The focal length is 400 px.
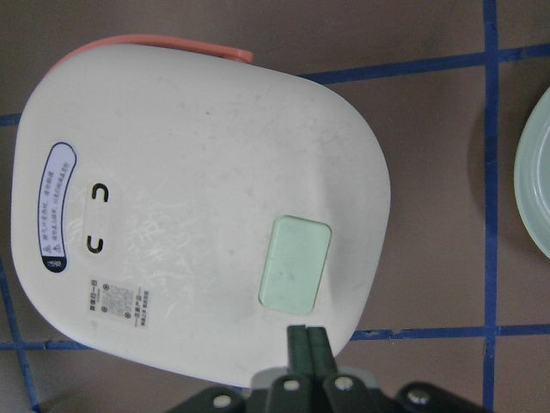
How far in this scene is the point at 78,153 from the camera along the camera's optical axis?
0.179m

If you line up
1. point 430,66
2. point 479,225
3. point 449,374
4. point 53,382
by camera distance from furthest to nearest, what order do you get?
point 53,382
point 449,374
point 479,225
point 430,66

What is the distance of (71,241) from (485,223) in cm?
31.6

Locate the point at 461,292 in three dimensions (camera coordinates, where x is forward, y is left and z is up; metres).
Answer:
(0.356, -0.163, -0.079)

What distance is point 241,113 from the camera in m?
0.168

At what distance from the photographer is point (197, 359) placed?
0.641ft

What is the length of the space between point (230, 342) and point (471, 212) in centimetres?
24.8

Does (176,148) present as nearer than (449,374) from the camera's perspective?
Yes

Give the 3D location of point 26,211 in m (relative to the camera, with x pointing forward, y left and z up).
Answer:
(0.188, 0.120, -0.004)

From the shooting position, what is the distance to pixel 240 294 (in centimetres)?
18.3

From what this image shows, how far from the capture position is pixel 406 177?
34.2cm

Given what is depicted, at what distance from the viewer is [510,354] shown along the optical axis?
14.25 inches

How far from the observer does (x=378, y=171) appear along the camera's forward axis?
0.575 feet

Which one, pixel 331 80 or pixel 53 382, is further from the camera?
pixel 53 382

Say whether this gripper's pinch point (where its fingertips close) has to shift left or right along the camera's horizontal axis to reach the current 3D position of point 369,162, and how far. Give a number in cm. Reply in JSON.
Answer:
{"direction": "right", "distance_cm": 2.8}

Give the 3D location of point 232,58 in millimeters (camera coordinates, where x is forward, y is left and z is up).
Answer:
(202, 24, 74)

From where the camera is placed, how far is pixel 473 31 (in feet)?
1.025

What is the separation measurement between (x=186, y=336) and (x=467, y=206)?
0.858 ft

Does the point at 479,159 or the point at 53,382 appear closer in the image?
the point at 479,159

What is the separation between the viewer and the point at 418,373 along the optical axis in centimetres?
37.8

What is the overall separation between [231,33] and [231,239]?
8.95 inches

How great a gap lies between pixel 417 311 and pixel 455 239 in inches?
2.98

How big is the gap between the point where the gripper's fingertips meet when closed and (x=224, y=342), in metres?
0.049

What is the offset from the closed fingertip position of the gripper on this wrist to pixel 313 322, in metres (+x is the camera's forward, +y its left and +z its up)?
(0.026, -0.005, 0.005)

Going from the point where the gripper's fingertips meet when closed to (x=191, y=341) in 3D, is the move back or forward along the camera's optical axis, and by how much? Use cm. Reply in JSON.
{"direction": "forward", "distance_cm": 3.3}

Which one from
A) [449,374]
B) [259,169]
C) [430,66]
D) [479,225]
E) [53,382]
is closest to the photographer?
[259,169]

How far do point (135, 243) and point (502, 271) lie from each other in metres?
0.312
